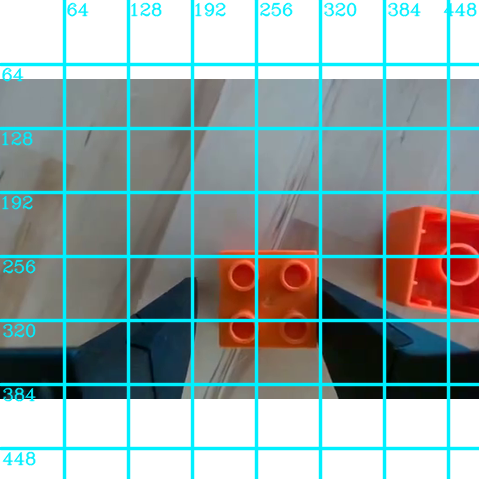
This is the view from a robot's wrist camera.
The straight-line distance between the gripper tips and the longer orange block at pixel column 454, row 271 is 0.06 m.
